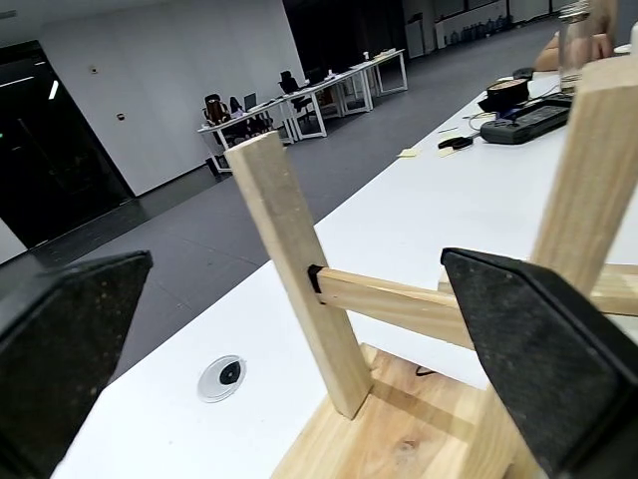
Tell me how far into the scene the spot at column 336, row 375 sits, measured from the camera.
about 23 centimetres
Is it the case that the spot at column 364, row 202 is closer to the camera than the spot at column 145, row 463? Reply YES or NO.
NO
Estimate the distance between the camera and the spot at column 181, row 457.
about 29 centimetres
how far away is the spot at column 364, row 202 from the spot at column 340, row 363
about 51 centimetres
